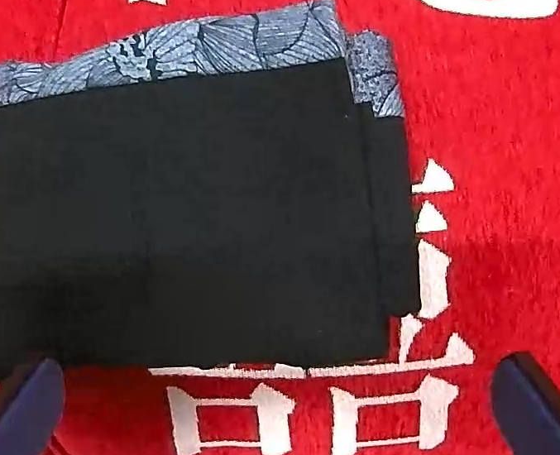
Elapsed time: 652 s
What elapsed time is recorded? The recorded elapsed time is 652 s.
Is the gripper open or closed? It is open.
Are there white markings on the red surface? Yes, there are white markings on the red surface.
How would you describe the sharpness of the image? The image is somewhat soft, with limited fine detail.
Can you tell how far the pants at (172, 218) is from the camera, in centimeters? 26.7 centimeters
